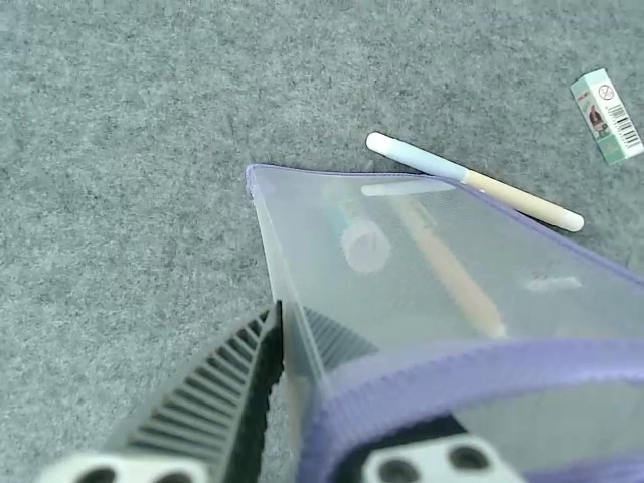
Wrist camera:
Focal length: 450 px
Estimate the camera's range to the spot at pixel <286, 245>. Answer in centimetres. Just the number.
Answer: 18
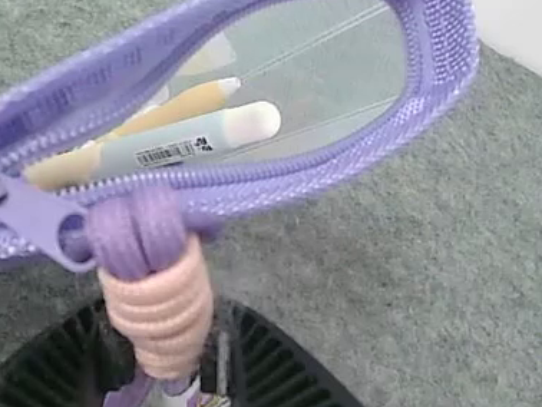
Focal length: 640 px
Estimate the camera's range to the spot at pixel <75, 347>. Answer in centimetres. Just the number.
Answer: 10
